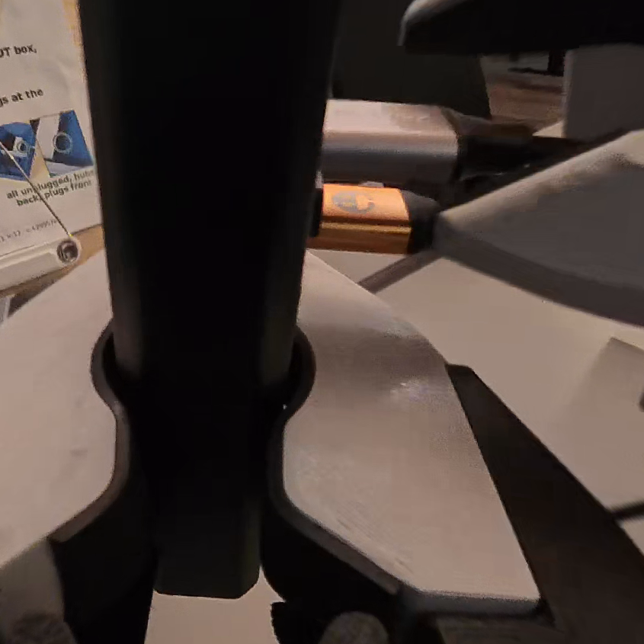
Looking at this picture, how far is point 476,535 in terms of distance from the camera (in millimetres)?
74

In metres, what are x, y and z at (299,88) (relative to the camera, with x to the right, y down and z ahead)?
(-0.003, -0.021, 0.056)

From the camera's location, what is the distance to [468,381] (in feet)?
0.316

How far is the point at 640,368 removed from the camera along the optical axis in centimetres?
47.6

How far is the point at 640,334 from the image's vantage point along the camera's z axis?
49.4cm

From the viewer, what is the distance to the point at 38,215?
0.994 feet

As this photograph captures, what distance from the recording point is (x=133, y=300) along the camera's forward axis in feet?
0.232

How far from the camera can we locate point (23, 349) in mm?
90

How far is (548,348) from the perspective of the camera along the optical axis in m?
0.493

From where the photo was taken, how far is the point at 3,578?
6.0 centimetres
